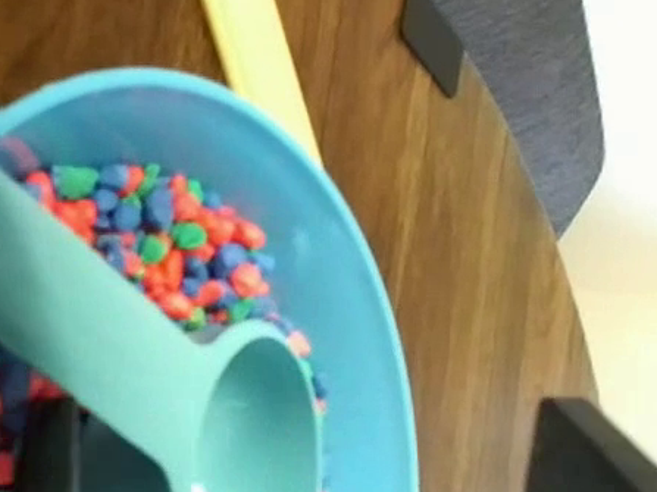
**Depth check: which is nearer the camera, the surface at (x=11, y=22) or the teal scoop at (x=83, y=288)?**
teal scoop at (x=83, y=288)

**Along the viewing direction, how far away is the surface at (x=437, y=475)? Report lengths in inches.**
17.0

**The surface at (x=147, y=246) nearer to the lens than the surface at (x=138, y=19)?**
yes

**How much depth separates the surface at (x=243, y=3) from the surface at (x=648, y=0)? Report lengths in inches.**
57.6

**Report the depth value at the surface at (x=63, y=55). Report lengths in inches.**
10.2

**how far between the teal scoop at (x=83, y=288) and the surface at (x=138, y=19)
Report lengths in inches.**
5.4

